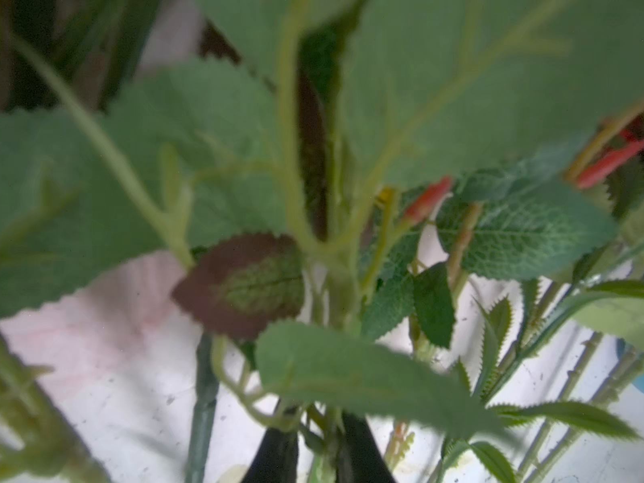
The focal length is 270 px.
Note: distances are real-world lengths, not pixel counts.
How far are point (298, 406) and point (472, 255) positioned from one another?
6.3cm

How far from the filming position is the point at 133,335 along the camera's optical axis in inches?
3.26

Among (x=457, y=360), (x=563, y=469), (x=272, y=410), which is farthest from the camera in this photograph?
(x=563, y=469)

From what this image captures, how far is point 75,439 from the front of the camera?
0.063m

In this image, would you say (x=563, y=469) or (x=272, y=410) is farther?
(x=563, y=469)

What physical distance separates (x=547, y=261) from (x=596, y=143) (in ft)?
0.097

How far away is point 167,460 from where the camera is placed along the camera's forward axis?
0.324 ft

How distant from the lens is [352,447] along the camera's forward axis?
0.065 meters

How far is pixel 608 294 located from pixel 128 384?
165mm

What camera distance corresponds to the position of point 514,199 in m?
0.073

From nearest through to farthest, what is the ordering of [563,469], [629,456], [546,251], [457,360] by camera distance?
1. [546,251]
2. [457,360]
3. [563,469]
4. [629,456]

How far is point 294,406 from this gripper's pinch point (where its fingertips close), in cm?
2.4

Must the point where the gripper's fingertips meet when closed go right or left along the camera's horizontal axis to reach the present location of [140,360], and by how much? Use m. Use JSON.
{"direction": "left", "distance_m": 0.056}

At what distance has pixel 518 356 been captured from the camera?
0.116m

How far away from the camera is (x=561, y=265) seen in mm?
75

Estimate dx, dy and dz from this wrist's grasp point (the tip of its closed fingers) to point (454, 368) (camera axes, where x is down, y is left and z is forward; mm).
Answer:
(10, -66, 38)

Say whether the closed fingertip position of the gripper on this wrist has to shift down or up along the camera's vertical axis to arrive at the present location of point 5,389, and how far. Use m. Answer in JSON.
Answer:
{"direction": "up", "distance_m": 0.022}

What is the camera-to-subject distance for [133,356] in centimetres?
8.5

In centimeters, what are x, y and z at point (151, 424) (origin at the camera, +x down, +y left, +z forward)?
(5.8, 5.8, 9.3)

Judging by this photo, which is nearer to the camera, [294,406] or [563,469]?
[294,406]

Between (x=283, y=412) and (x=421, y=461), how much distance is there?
0.400ft

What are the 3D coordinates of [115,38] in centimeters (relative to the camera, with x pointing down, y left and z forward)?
(-3.9, 4.2, 5.4)

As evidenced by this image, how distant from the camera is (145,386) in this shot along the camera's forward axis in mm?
89

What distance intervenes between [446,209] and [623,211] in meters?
0.063

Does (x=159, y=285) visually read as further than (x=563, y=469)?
No

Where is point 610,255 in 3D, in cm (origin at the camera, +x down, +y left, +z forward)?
(0.5, -9.9, 9.5)

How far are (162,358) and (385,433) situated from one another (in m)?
0.108
